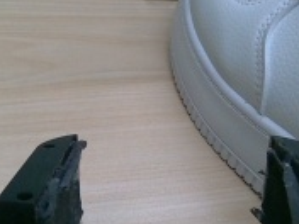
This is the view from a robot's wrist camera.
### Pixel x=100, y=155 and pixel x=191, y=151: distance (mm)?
about 41 mm

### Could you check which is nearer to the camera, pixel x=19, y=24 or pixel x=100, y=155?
pixel x=100, y=155

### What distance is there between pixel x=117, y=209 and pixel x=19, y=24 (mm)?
about 142 mm

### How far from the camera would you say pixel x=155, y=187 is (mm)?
about 149 mm

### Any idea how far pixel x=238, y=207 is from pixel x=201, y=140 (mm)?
about 39 mm

